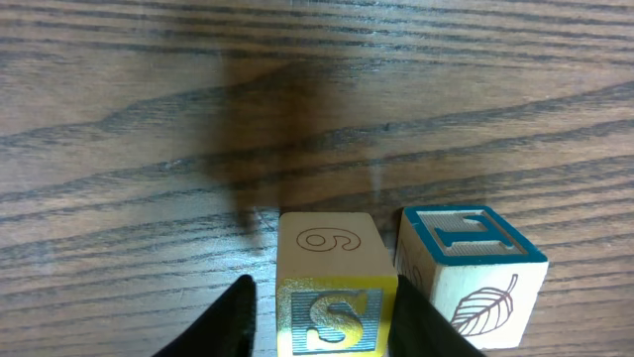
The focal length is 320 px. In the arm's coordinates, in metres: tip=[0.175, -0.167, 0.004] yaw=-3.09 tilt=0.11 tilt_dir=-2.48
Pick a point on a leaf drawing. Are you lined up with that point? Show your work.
Leaf drawing: at (482, 311)
Spot straight below the gripper: (314, 293)
Offset right in the image ≈ 0.043 m
Offset up in the image ≈ 0.004 m
Image right, in the arm's axes = (cos(yaw), sin(yaw)) = (cos(-3.09), sin(-3.09)) = (-0.999, -0.052)
Image up, in the arm's axes = (-sin(yaw), cos(yaw)) = (0.052, -0.999)
Move = offset right × image right + offset up × image up = 0.043 × (-0.999, -0.052) + 0.004 × (0.052, -0.999) = (-0.043, -0.006) m
Target = tip + move = (0.175, -0.167) + (-0.043, -0.006) = (0.132, -0.173) m
Length of the move = √((-0.043)² + (-0.006)²) = 0.043 m
Lined up (within 0.02 m)? 0.043 ≥ 0.02, so no
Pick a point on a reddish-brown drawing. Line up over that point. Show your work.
Reddish-brown drawing: at (318, 239)
Spot straight below the gripper: (314, 293)
Offset right in the image ≈ 0.001 m
Offset up in the image ≈ 0.019 m
Image right, in the arm's axes = (cos(yaw), sin(yaw)) = (cos(-3.09), sin(-3.09)) = (-0.999, -0.052)
Image up, in the arm's axes = (-sin(yaw), cos(yaw)) = (0.052, -0.999)
Move = offset right × image right + offset up × image up = 0.001 × (-0.999, -0.052) + 0.019 × (0.052, -0.999) = (0.000, -0.019) m
Target = tip + move = (0.175, -0.167) + (0.000, -0.019) = (0.175, -0.186) m
Length of the move = √(0.000² + (-0.019)²) = 0.019 m
Lined up before moving (within 0.02 m)? 0.019 < 0.02, so yes
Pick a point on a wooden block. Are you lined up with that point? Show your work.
Wooden block: at (338, 278)
Spot straight below the gripper: (314, 293)
Offset right in the image ≈ 0.005 m
Offset up in the image ≈ 0.018 m
Image right, in the arm's axes = (cos(yaw), sin(yaw)) = (cos(-3.09), sin(-3.09)) = (-0.999, -0.052)
Image up, in the arm's axes = (-sin(yaw), cos(yaw)) = (0.052, -0.999)
Move = offset right × image right + offset up × image up = 0.005 × (-0.999, -0.052) + 0.018 × (0.052, -0.999) = (-0.004, -0.018) m
Target = tip + move = (0.175, -0.167) + (-0.004, -0.018) = (0.171, -0.185) m
Length of the move = √((-0.004)² + (-0.018)²) = 0.018 m
Lined up (within 0.02 m)? 0.018 < 0.02, so yes
